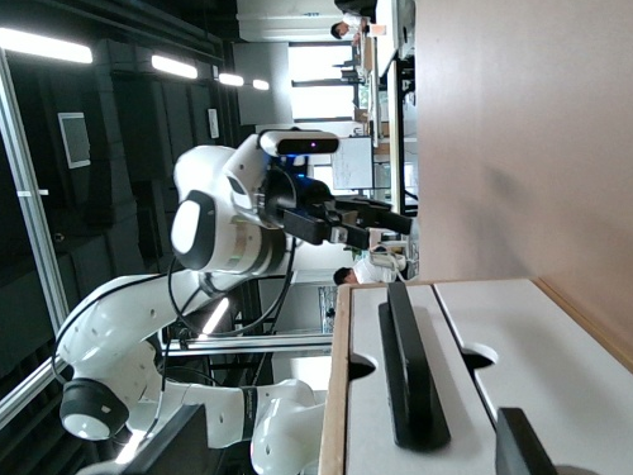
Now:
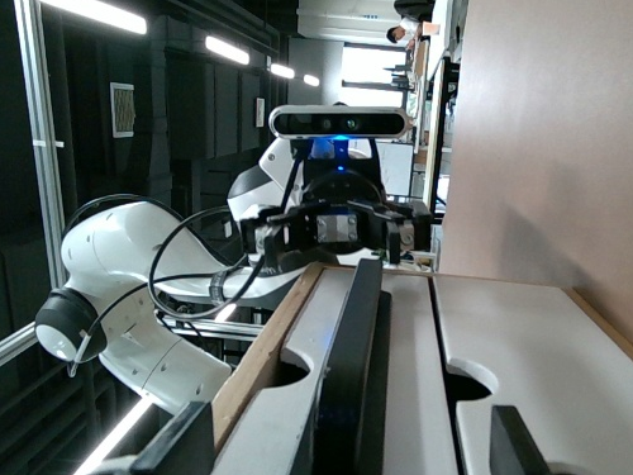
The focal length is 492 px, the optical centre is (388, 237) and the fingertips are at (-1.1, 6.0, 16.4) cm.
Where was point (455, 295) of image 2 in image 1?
[453, 296]
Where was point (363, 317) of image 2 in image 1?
[411, 324]
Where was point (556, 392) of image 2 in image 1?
[534, 356]
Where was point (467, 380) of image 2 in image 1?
[477, 356]
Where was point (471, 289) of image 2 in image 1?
[464, 290]
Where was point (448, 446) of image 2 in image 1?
[475, 396]
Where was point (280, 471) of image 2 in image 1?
[387, 422]
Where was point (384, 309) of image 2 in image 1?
[410, 316]
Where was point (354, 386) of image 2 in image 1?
[425, 368]
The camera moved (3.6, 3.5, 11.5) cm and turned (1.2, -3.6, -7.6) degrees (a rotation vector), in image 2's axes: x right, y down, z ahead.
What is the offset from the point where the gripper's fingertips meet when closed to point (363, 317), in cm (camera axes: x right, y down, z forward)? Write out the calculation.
In image 1: (411, 324)
Lens distortion: small
Corrected for the turn = (411, 324) rotated by (-1.2, 3.6, 7.6) degrees = (430, 339)
Disparity in x = 430 - 363 = 67 px
Pixels from centre = 430 - 388 = 42 px
Depth = (focal length · move right - pixels from centre · move ahead) / disparity = (492 · 3.6 - 42 · 11.5) / 67 = (1771.2 - 483) / 67 = 1288.2 / 67 = 19.2 cm
Right of the camera = (x - centre x) · depth / focal length = (363 - 388) · 19.2 / 492 = -1.0 cm
Down from the camera = (y - centre y) · depth / focal length = (317 - 237) · 19.2 / 492 = 3.1 cm
From the fingertips = (right, down, depth) - fingertips = (-1.0, 3.1, 19.2) - (-1.1, 6.0, 16.4) = (0.1, -2.9, 2.8) cm
Would the fingertips close on that exact spot? no
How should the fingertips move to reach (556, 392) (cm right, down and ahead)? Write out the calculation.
In image 1: (534, 356)
Lens distortion: small
Corrected for the turn = (534, 356) rotated by (-1.2, 3.6, 7.6) degrees = (551, 390)
Disparity in x = 551 - 556 = -5 px, too small to triangulate
Estimated depth ≈ 21.7 cm
Right of the camera = (x - centre x) · depth / focal length = (556 - 388) · 21.7 / 492 = 7.4 cm
Down from the camera = (y - centre y) · depth / focal length = (392 - 237) · 21.7 / 492 = 6.8 cm
From the fingertips = (right, down, depth) - fingertips = (7.4, 6.8, 21.7) - (-1.1, 6.0, 16.4) = (8.5, 0.8, 5.3) cm
Would the fingertips close on that exact spot? no
